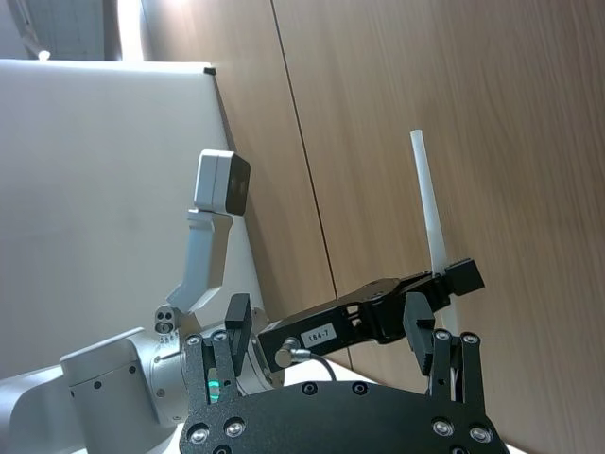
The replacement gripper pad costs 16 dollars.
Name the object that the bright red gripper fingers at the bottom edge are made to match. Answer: Those gripper fingers are black, not red.
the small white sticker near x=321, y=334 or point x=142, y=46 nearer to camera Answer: small white sticker near x=321, y=334
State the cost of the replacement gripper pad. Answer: The replacement gripper pad costs 16 dollars.
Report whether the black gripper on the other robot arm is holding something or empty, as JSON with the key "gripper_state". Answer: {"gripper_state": "holding something"}
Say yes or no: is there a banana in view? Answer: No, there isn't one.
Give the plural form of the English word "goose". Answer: The plural of "goose" is "geese".
